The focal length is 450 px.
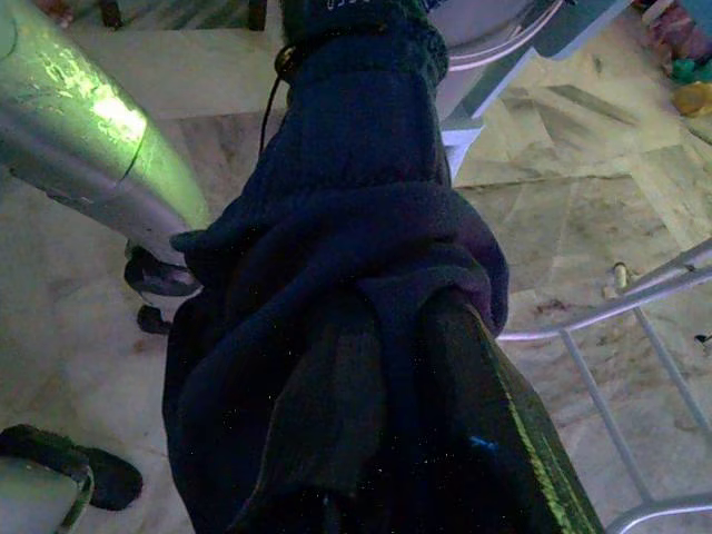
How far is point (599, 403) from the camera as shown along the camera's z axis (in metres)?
0.811

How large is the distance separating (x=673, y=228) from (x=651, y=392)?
530mm

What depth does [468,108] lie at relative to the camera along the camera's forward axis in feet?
2.827

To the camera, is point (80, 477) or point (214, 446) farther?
point (80, 477)

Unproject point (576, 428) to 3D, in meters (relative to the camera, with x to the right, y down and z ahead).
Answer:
(0.460, 0.347, 0.933)

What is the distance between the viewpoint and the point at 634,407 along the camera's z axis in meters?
0.991

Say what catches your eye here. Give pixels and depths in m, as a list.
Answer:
- dark cloth (333, 268): 0.083 m

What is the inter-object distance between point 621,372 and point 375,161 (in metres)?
1.130

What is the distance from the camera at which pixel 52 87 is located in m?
0.280

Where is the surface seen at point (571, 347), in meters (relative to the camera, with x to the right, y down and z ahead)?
(0.407, 0.161, 0.847)

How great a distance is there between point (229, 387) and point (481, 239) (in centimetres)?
6.4

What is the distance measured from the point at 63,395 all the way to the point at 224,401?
0.781 meters

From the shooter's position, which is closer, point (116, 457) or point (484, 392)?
point (484, 392)

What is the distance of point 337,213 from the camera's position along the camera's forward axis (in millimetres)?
91

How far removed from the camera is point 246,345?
92 millimetres

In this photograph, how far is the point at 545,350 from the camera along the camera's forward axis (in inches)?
39.11

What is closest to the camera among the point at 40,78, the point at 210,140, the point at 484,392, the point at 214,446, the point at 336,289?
the point at 484,392

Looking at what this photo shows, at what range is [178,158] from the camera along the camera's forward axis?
15.68 inches
